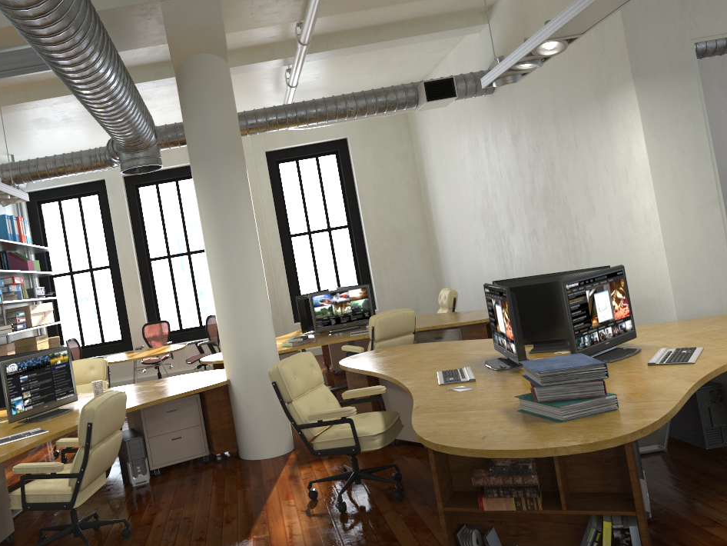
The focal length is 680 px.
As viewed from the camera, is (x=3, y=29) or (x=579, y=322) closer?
(x=579, y=322)

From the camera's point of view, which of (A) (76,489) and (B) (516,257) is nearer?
(A) (76,489)

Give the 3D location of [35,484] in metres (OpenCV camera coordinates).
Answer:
(-2.13, 1.39, 4.18)

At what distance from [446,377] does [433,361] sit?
2.56ft

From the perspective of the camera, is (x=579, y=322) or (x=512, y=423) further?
(x=579, y=322)

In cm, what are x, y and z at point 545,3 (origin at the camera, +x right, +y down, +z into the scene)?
(186, -283, 762)

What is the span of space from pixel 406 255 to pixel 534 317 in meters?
7.86

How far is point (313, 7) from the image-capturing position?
6.37 metres

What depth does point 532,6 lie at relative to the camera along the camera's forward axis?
25.8 feet

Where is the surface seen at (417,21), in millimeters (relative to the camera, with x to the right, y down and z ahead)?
(652, -3139, 8760)

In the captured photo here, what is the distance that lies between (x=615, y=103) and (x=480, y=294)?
15.5ft

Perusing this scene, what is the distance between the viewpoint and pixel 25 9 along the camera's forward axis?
3.53 m

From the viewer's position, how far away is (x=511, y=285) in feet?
17.7

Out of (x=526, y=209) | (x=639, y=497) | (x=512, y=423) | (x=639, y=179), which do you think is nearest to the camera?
(x=639, y=497)

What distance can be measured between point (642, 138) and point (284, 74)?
5119mm

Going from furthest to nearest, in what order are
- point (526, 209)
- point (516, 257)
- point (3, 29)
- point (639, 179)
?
point (516, 257)
point (526, 209)
point (639, 179)
point (3, 29)

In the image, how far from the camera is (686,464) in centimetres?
479

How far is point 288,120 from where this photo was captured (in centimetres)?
869

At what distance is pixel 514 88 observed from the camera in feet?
28.4

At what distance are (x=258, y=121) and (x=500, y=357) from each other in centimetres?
485

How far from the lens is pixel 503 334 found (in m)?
4.94

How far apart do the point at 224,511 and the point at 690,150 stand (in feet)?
16.3

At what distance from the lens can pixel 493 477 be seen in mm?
3307
